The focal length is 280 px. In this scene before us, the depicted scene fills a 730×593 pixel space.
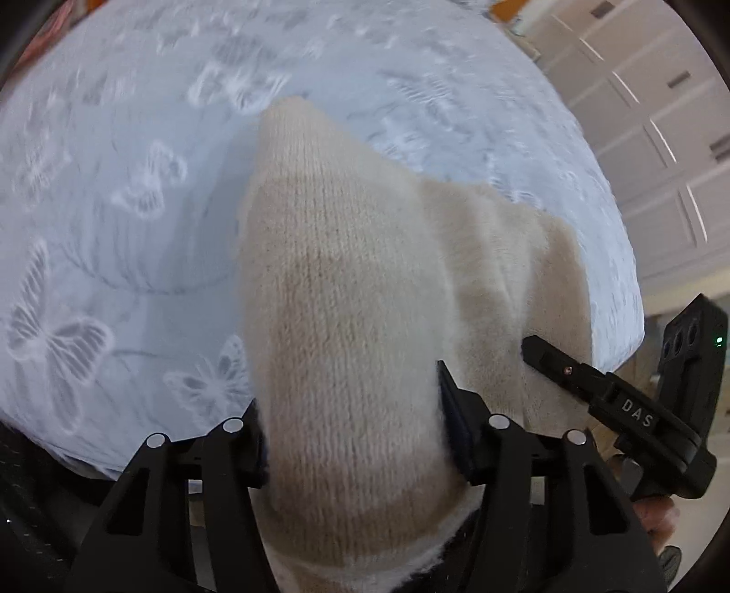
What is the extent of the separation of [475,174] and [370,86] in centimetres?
17.2

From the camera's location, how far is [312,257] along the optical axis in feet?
0.322

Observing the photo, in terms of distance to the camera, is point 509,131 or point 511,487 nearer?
point 511,487

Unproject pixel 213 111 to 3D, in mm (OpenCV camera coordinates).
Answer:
(-149, -183, 202)

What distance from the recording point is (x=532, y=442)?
0.065 metres

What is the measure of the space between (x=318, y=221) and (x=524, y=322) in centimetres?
15.3

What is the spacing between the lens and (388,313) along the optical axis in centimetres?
9.8

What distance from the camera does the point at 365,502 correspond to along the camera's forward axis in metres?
0.068

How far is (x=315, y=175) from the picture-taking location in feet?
0.379

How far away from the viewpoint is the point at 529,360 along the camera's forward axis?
158 millimetres

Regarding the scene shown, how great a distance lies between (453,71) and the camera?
1.243 ft

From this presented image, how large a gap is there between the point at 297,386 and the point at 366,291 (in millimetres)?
40

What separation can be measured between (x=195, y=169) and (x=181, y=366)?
0.158 m

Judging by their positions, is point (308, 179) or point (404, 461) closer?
point (404, 461)

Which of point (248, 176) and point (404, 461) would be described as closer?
point (404, 461)

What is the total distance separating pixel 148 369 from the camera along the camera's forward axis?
14.9 centimetres

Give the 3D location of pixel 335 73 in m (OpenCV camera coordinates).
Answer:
(-0.036, -0.280, 0.268)
